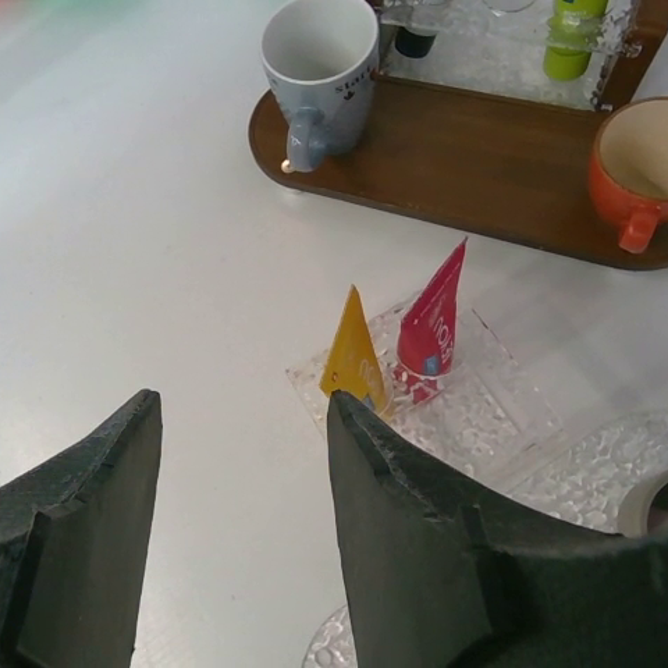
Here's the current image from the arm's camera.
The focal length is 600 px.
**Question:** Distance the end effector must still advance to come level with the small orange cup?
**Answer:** 19.7cm.

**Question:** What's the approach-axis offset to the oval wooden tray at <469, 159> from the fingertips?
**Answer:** 25.7cm.

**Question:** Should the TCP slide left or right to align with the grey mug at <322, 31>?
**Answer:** Right.

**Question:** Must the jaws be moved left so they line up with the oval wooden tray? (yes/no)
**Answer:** No.

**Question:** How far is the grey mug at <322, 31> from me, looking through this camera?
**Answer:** 36.2cm.

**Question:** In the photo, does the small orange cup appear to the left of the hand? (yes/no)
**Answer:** No.

